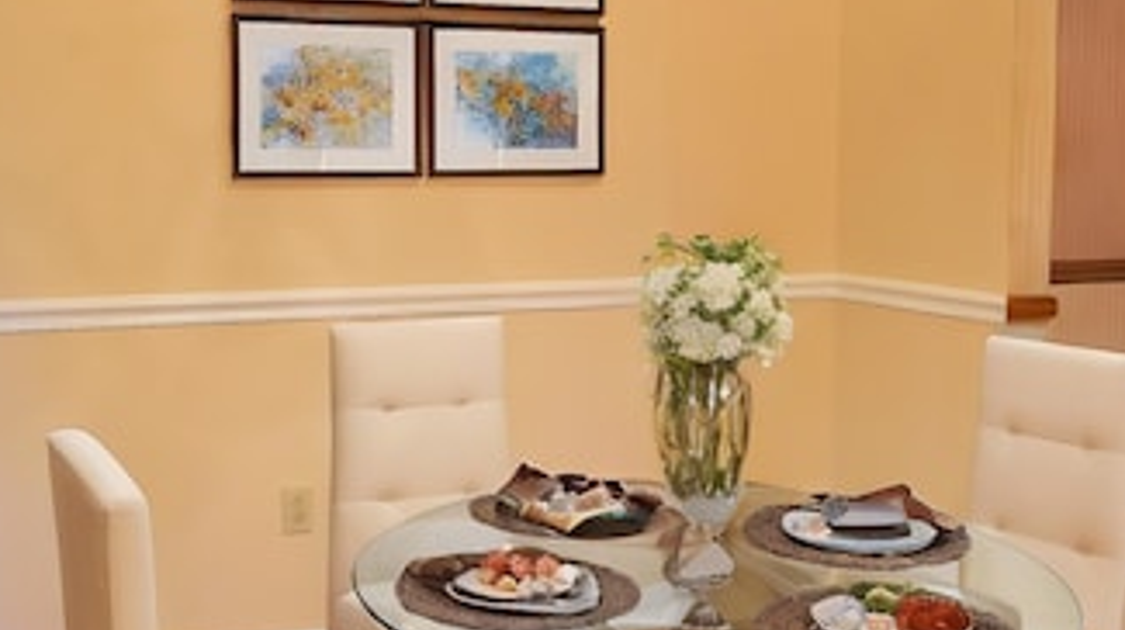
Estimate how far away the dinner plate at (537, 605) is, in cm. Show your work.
Endpoints: (447, 594), (600, 592)
Actual size ≈ 20.3 cm
Apparent size = sqrt((600 - 447)^2 + (594 - 592)^2) = 153 px
Focal length ≈ 1440 px
Distance = focal length * actual size / apparent size = 1440 * 20.3 / 153 = 191.1 cm
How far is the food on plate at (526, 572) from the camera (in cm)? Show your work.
Endpoints: (474, 569), (578, 578)
Actual size ≈ 14.4 cm
Apparent size = sqrt((578 - 474)^2 + (578 - 569)^2) = 104 px
Distance = focal length * actual size / apparent size = 1440 * 14.4 / 104 = 199.4 cm
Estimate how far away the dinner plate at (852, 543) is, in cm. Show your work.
Endpoints: (780, 526), (936, 541)
Actual size ≈ 23.6 cm
Apparent size = sqrt((936 - 780)^2 + (541 - 526)^2) = 157 px
Distance = focal length * actual size / apparent size = 1440 * 23.6 / 157 = 216.5 cm
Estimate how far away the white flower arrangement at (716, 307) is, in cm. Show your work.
Endpoints: (640, 300), (786, 300)
Actual size ≈ 20.6 cm
Apparent size = 786 - 640 = 146 px
Distance = focal length * actual size / apparent size = 1440 * 20.6 / 146 = 203.2 cm
